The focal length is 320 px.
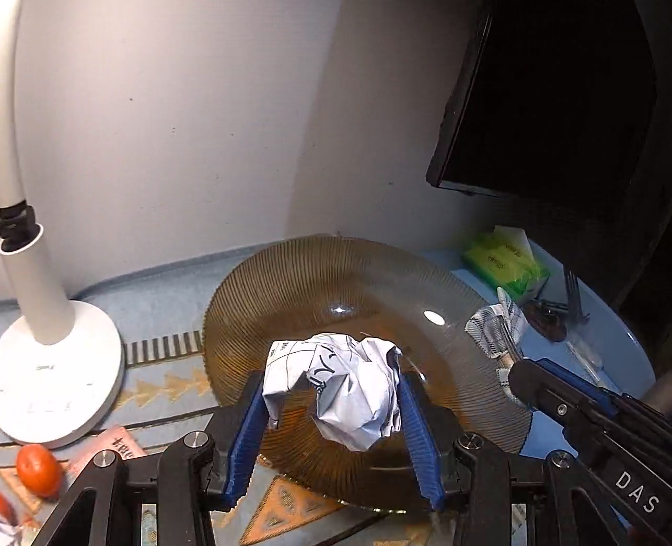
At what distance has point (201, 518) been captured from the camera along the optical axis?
0.159 ft

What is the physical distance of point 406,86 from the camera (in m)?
0.325

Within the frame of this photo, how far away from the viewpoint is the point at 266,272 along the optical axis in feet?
0.937

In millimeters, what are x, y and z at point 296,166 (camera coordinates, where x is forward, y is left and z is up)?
(331, 42, 114)

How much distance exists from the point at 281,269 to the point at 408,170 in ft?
0.734

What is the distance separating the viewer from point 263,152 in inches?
11.91

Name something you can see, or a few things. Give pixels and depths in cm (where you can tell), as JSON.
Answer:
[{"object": "crumpled paper ball", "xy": [337, 386], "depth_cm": 10.5}, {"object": "white desk lamp", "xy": [47, 365]}, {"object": "orange ball", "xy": [38, 469]}, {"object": "amber ribbed glass bowl", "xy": [282, 297]}]

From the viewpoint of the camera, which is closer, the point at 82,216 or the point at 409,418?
the point at 409,418

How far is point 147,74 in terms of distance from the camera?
199mm

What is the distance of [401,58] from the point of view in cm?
29.8

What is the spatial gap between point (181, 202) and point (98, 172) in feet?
0.305

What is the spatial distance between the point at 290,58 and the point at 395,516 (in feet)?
1.308

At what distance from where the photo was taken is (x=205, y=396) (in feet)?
0.772

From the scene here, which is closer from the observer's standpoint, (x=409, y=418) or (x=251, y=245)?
(x=409, y=418)

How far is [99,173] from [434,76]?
0.381m

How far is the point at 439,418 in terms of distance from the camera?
8.5 cm

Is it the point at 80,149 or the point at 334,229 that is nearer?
the point at 80,149

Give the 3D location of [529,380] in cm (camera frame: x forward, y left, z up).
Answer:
(13.4, -9.8, -5.2)
